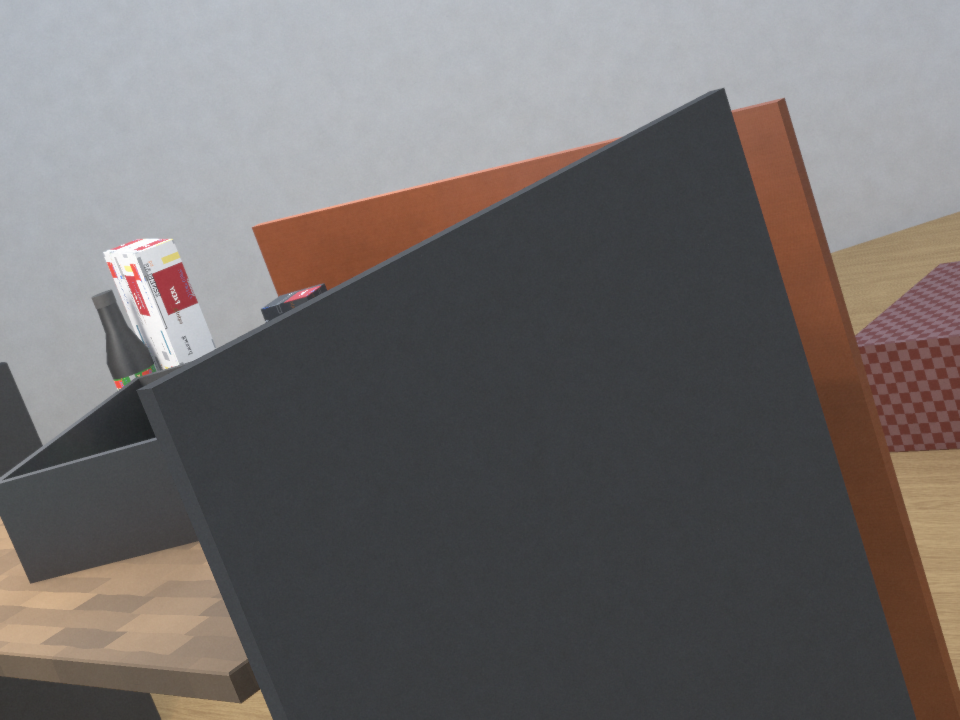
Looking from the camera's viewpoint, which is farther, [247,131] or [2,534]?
[247,131]

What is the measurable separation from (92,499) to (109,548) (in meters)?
0.059

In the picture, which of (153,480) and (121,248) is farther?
(121,248)

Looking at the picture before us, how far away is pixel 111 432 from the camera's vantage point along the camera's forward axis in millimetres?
1918

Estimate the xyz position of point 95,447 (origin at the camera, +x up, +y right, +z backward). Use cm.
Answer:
(-10.8, -47.3, -187.5)

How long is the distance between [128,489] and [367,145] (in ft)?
12.117

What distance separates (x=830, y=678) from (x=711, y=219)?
1.812ft

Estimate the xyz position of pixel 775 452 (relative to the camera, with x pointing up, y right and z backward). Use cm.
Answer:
(-10.5, 33.4, -172.4)

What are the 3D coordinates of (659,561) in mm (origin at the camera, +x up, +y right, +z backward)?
(-205, 183, -1554)

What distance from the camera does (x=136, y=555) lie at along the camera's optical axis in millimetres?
1660

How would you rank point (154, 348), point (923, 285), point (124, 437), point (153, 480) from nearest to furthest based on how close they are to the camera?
point (153, 480), point (124, 437), point (154, 348), point (923, 285)

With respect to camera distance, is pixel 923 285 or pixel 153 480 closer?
pixel 153 480

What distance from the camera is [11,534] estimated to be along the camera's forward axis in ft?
5.538

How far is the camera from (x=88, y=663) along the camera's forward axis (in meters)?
1.395

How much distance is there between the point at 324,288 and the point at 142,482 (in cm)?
62.9

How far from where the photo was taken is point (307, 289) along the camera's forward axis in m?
2.198

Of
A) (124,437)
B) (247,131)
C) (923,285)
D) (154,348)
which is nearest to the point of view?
(124,437)

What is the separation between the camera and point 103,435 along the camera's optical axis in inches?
74.76

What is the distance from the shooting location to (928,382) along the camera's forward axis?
126.90 inches

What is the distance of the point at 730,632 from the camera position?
1.632 meters

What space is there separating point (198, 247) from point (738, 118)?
364.2 cm

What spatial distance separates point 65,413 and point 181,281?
369.2 cm

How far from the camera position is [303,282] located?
8.574 feet
